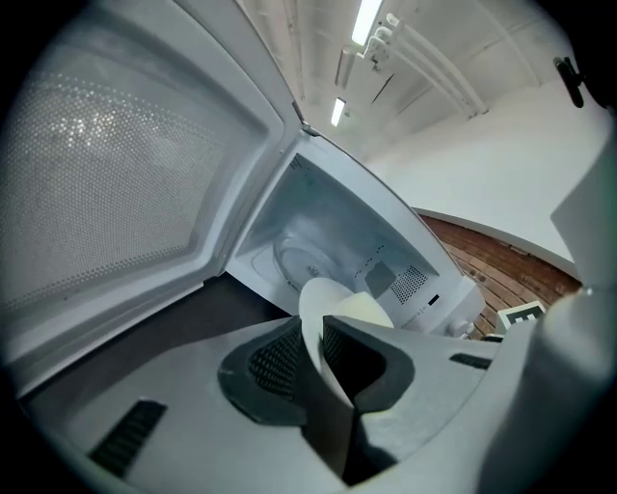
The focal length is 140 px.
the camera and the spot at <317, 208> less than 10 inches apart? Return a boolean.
False
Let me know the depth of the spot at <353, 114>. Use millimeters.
2588 millimeters
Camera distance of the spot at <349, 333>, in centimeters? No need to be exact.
8 centimeters
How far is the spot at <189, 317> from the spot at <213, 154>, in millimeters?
176 millimeters
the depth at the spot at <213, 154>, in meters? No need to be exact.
0.09 meters
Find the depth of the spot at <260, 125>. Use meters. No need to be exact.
0.10 meters
